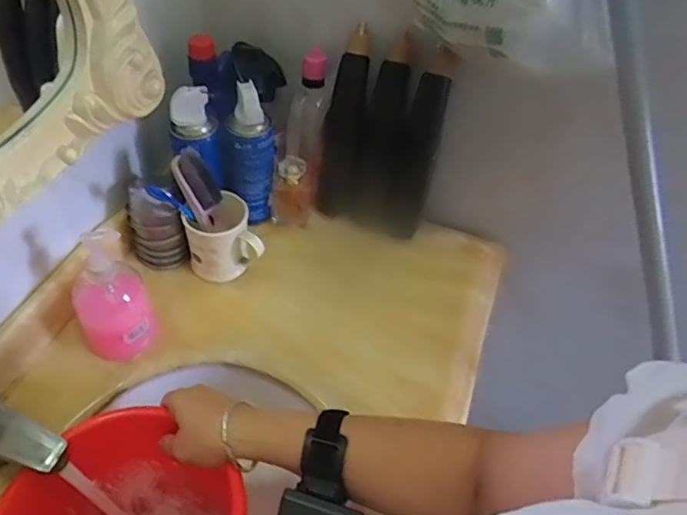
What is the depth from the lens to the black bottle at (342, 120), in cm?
76.7
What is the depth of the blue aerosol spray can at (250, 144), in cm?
78.0
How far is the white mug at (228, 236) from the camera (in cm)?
74.0
